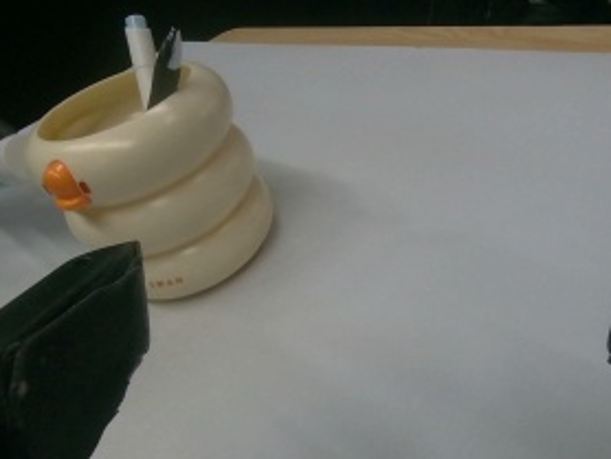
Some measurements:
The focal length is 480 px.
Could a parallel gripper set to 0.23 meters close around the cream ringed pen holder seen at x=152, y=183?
Yes.
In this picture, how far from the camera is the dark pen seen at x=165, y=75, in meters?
About 0.208 meters.
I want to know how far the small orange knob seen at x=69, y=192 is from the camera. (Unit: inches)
About 7.8 inches.
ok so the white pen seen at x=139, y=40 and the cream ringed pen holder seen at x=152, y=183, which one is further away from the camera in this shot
The white pen.
